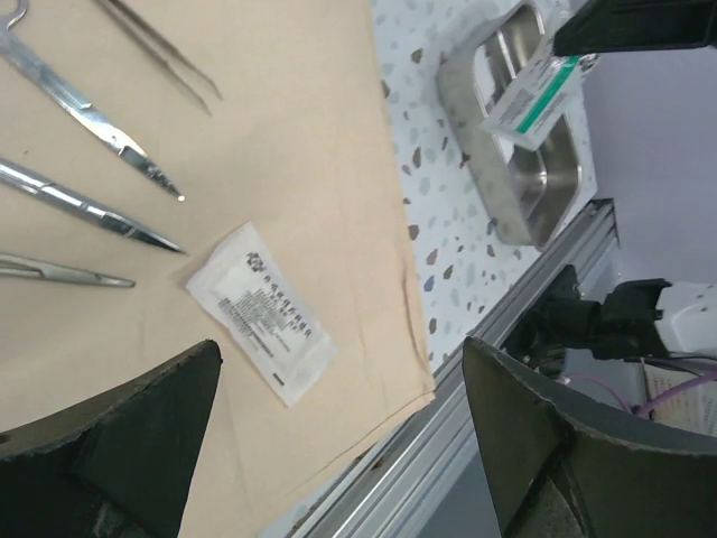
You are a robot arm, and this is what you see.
the green-printed packet @ (536, 99) left/right of gripper = right
